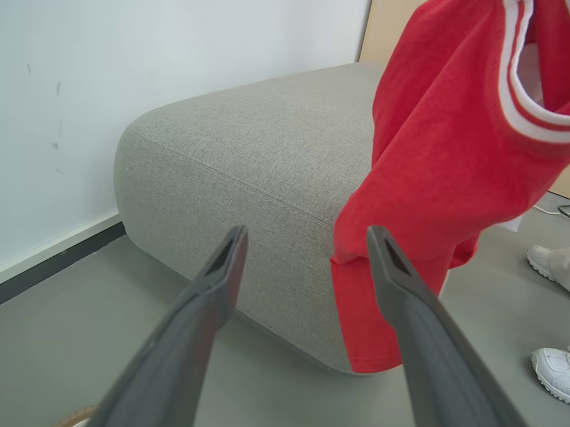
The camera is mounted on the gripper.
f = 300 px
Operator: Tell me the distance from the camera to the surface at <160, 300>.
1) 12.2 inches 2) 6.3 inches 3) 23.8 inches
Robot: 3) 23.8 inches
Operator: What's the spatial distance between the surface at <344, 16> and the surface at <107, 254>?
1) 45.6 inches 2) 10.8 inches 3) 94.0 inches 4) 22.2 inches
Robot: 1) 45.6 inches
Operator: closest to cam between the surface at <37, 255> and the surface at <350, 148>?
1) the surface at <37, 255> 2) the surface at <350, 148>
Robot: 2) the surface at <350, 148>
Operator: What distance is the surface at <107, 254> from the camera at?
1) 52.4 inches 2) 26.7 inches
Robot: 2) 26.7 inches
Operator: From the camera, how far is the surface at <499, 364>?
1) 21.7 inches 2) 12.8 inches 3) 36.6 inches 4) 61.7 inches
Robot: 1) 21.7 inches
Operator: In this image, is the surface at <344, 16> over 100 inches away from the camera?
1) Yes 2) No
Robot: 2) No
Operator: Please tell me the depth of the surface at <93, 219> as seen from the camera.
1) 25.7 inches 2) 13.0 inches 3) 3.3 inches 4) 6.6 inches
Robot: 1) 25.7 inches
